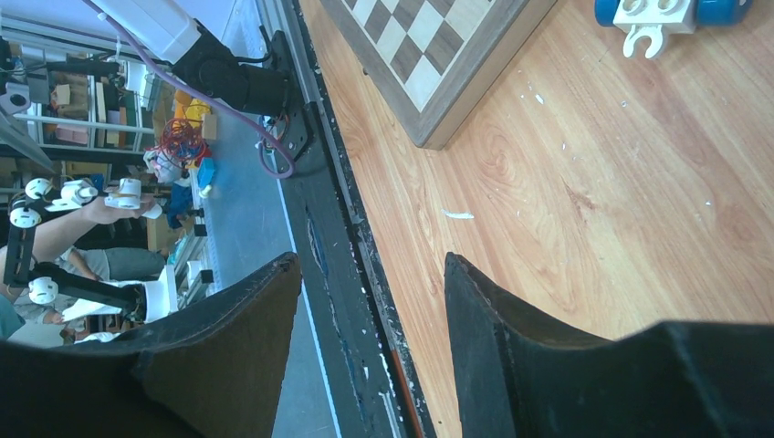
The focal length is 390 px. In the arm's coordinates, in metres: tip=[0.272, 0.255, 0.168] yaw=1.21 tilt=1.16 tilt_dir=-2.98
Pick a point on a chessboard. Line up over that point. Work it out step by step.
Chessboard: pixel (434, 46)
Where the gripper would land: (559, 249)
Error right in the picture ≈ -0.082 m
Error up in the picture ≈ 0.156 m
Picture right, in the arm's axes = (cos(yaw), sin(yaw)) = (cos(1.21), sin(1.21)) = (0.353, 0.936)
Picture up, in the arm's axes = (-sin(yaw), cos(yaw)) = (-0.936, 0.353)
Move = error right · picture right + error up · picture up = -0.082 · (0.353, 0.936) + 0.156 · (-0.936, 0.353) = (-0.175, -0.022) m
Goal = tip + move = (0.272, 0.255) + (-0.175, -0.022) = (0.097, 0.233) m
Distance to move = √((-0.175)² + (-0.022)²) = 0.176 m
Lined up already (within 0.02 m)? 0.176 ≥ 0.02, so no
